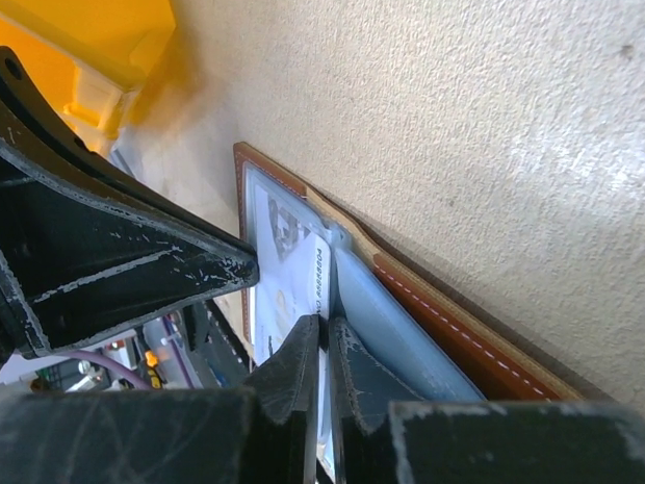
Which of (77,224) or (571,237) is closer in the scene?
(571,237)

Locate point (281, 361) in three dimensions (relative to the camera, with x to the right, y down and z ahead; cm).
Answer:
(-0.9, 2.6, 9.7)

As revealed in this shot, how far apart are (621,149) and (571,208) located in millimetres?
12

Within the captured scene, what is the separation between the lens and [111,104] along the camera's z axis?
9.39 inches

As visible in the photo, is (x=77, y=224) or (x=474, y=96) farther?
(x=77, y=224)

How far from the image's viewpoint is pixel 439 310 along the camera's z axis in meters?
0.102

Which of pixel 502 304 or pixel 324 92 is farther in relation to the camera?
pixel 324 92

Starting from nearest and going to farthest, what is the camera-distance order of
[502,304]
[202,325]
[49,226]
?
[502,304] < [49,226] < [202,325]

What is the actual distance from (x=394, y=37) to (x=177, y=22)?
0.516 feet

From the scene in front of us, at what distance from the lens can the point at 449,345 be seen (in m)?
0.102

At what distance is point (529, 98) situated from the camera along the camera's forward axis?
0.240 ft

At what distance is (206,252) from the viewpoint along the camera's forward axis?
174 mm

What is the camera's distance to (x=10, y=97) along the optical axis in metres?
0.152

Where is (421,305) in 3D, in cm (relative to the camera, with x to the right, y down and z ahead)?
(2.4, 1.5, 10.7)

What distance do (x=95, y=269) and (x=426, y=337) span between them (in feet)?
0.397

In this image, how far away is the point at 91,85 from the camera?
0.756ft

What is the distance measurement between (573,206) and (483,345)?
3.5 cm

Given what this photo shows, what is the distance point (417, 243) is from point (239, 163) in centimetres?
10.3

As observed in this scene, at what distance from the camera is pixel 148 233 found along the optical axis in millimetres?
166

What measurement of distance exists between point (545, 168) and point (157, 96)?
27.0cm

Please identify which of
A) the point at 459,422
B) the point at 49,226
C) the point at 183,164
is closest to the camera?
the point at 459,422

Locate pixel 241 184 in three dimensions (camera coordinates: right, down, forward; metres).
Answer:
(-0.033, -0.024, 0.189)

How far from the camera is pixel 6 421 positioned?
0.032 meters
